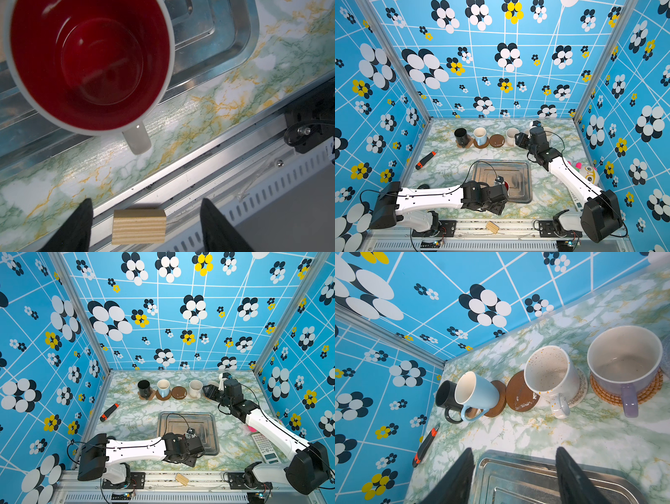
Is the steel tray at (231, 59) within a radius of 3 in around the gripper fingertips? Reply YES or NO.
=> NO
